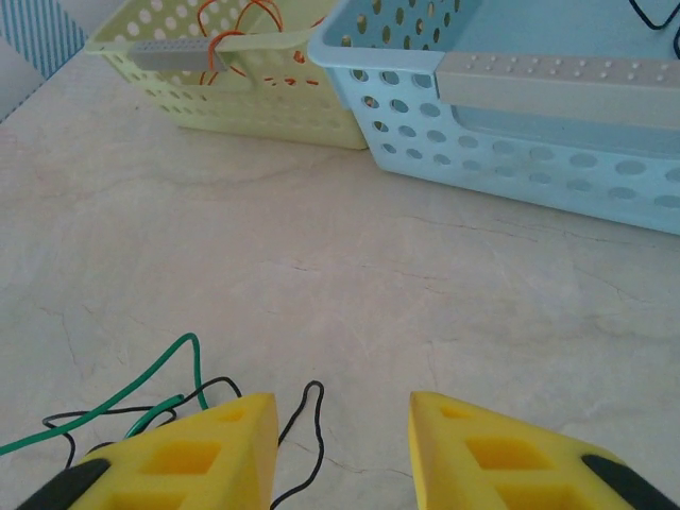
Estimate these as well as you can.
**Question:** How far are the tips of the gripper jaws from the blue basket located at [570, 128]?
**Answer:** roughly 12.1 centimetres

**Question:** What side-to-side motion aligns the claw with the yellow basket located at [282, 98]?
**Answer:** 3.2 centimetres to the left

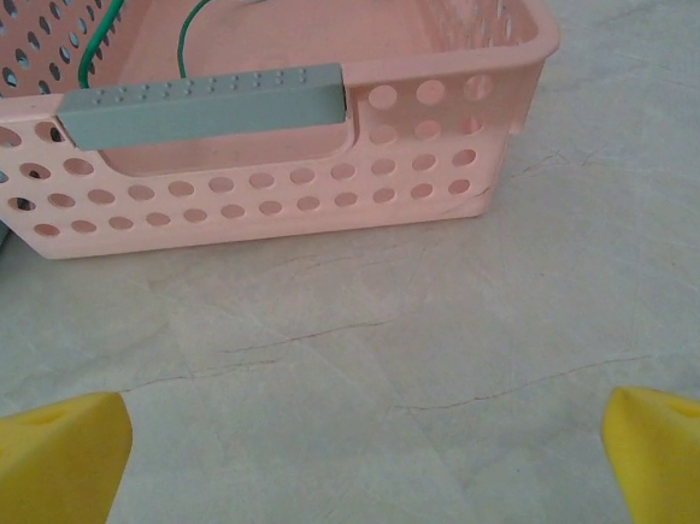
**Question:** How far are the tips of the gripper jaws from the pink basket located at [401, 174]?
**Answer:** roughly 9.7 centimetres

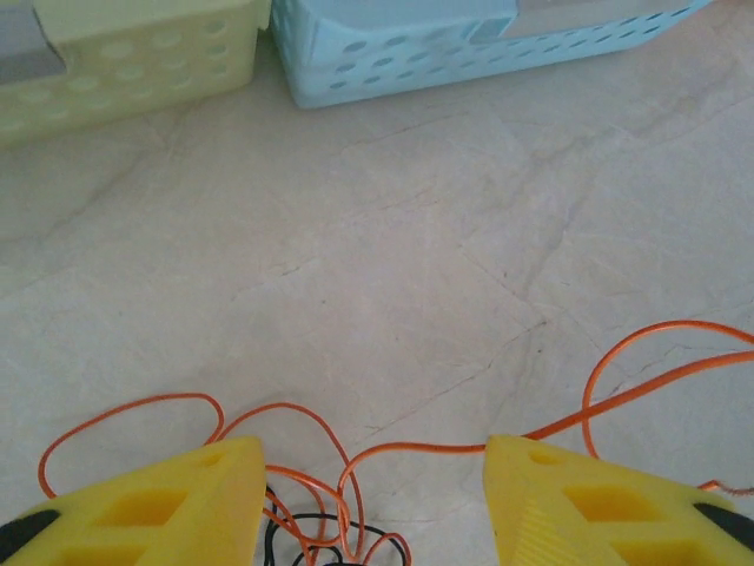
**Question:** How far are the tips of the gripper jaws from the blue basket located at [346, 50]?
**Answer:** roughly 13.1 centimetres

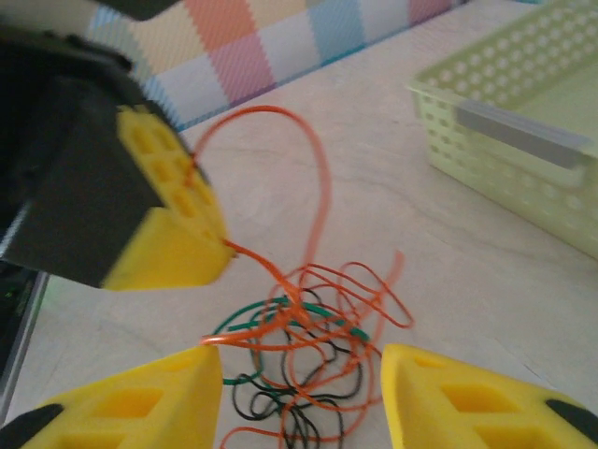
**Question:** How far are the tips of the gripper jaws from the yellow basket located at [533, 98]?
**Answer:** roughly 37.4 centimetres

